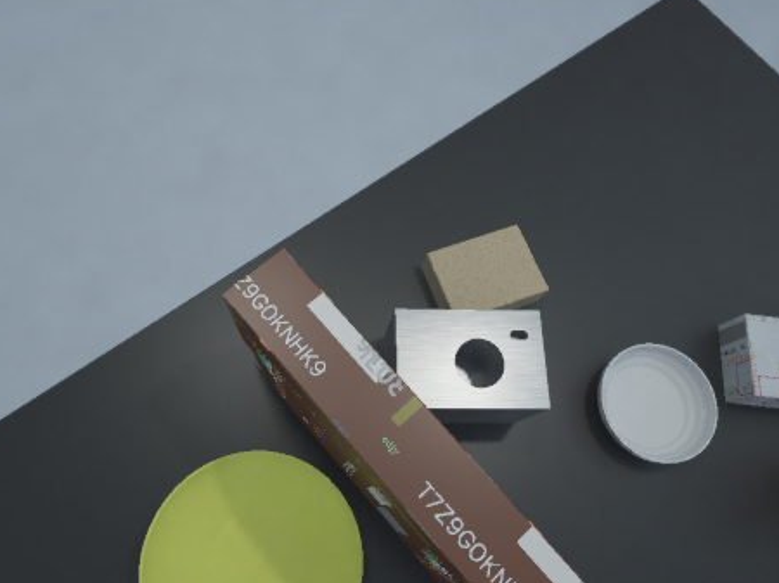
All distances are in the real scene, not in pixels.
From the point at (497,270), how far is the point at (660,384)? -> 15.8cm
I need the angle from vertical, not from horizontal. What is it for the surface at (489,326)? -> 90 deg
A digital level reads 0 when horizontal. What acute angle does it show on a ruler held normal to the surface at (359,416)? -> 90 deg
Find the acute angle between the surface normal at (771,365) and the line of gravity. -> 0 deg
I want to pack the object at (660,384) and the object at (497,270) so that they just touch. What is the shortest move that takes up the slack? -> 7.0cm
